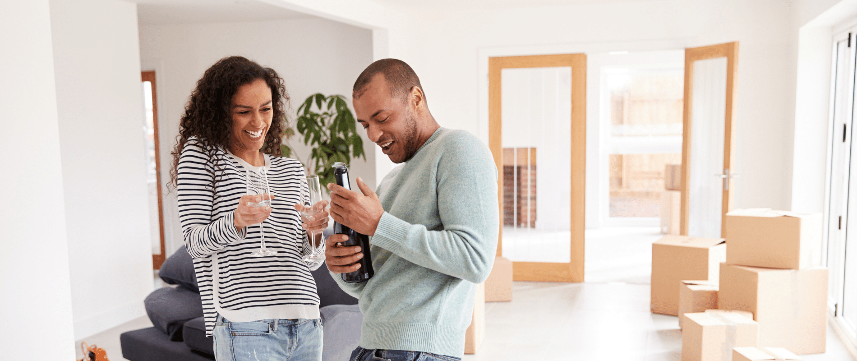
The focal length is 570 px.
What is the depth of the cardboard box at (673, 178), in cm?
751.6
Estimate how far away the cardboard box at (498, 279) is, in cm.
458.2
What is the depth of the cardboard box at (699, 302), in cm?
351.6
